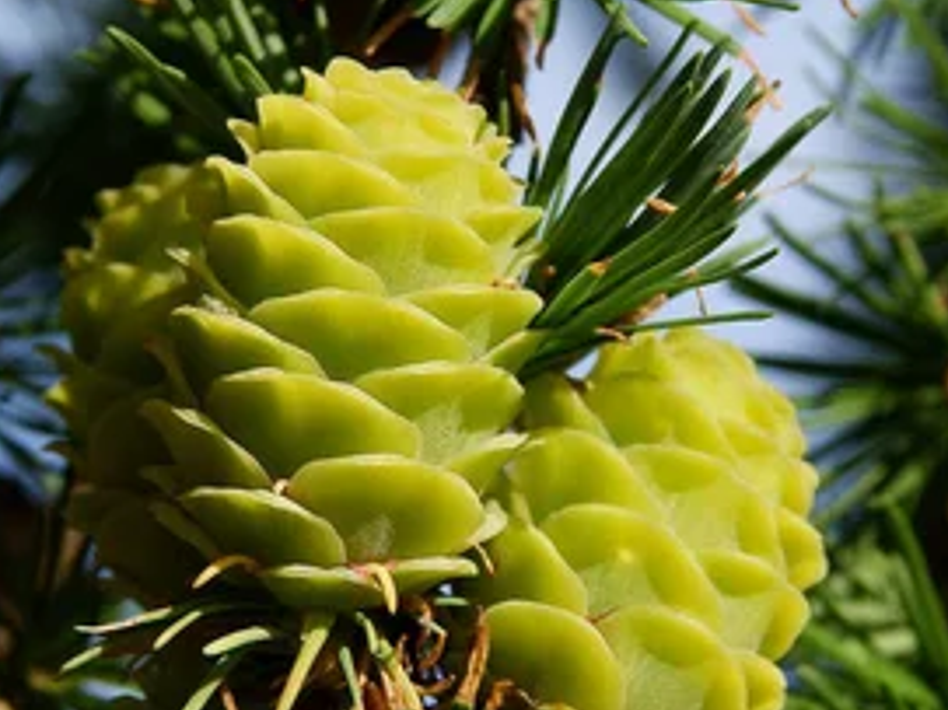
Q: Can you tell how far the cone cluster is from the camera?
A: The cone cluster sits about 21.1 centimetres away.
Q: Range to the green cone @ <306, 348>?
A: It's about 21.3 centimetres away.
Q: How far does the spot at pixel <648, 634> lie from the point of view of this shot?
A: The camera is 21.8 centimetres from the spot at pixel <648, 634>.
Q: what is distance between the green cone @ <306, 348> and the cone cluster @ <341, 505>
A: Estimated: 0.9 centimetres.
